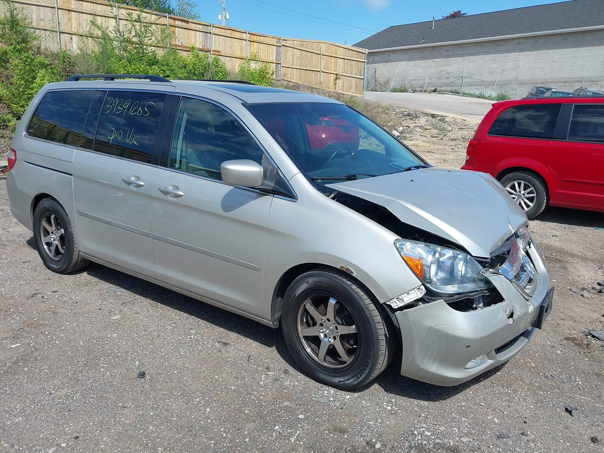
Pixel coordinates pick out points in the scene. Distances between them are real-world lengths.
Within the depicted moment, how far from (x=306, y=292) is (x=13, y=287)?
323 cm

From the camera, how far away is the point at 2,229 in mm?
6725

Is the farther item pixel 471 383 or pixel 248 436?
pixel 471 383

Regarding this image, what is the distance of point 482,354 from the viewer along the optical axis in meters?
3.02

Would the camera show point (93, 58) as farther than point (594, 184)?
Yes

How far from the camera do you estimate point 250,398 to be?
3218 mm

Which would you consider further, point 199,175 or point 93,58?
point 93,58

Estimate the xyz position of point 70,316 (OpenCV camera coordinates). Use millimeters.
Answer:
(-1961, 764, 4286)

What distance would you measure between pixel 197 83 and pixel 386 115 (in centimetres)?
1841

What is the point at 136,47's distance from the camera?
16980 mm

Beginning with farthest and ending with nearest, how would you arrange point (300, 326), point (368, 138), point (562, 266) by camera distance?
point (562, 266), point (368, 138), point (300, 326)

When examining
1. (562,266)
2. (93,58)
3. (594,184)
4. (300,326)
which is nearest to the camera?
(300,326)

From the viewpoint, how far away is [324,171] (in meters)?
3.61

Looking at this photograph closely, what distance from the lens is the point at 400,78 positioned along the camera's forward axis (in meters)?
48.5

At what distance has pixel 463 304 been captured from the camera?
2.99 m

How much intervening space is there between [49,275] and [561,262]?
577 cm

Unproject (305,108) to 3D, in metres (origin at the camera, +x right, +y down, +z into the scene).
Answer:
(0.03, -0.97, 4.18)

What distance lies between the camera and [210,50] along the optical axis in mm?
20697

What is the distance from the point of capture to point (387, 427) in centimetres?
298

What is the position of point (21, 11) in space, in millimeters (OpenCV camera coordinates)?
(-8526, -6536, 15380)

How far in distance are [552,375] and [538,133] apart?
519cm

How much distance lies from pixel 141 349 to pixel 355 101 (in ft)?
74.9

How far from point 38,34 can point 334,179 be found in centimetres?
1600
